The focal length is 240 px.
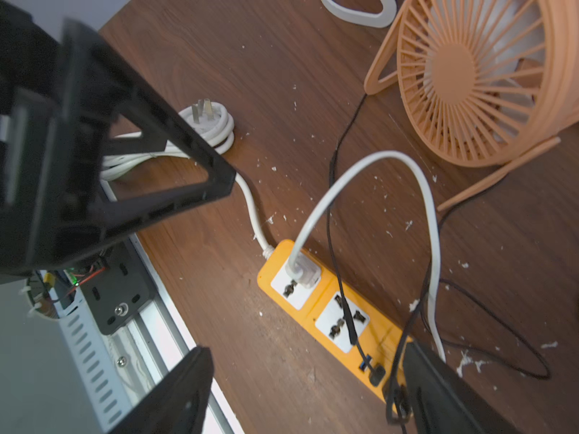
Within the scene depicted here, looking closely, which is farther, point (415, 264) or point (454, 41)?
point (415, 264)

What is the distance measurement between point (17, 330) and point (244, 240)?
0.304 meters

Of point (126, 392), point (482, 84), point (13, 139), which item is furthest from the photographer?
point (126, 392)

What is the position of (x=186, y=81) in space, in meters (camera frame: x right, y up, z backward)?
(-0.130, 0.161, -0.313)

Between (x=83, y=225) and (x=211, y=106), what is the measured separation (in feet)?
0.669

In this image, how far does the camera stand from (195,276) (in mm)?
265

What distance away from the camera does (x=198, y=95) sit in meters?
0.305

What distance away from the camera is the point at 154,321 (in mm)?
268

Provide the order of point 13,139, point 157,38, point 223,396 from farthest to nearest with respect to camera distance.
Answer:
point 157,38 → point 223,396 → point 13,139

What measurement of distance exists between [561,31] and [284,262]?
0.199 m

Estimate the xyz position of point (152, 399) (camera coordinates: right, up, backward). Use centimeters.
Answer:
(-3.7, -4.6, -6.7)

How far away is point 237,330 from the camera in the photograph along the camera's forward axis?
9.68 inches

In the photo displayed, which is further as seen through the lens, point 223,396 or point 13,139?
point 223,396

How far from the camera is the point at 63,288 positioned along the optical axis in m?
0.285

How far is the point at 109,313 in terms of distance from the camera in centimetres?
26.8

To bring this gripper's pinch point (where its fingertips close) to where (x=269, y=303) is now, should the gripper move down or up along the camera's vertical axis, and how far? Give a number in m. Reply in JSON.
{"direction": "down", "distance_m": 0.029}

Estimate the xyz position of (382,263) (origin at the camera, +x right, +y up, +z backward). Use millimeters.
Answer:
(87, -41, -225)

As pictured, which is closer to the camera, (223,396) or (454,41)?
(454,41)

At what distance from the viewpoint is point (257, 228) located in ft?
0.804

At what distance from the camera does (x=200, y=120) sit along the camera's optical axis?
0.837 ft

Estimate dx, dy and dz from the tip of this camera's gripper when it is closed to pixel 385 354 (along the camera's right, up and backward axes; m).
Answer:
(0.072, -0.048, -0.091)

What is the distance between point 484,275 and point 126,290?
1.159ft

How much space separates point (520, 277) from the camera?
7.88 inches

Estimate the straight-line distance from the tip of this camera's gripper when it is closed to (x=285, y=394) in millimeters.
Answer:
167

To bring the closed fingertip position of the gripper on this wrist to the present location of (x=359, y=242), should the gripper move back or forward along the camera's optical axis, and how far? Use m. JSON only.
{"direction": "forward", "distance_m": 0.138}

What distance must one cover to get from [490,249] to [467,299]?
46mm

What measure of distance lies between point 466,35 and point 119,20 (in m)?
0.447
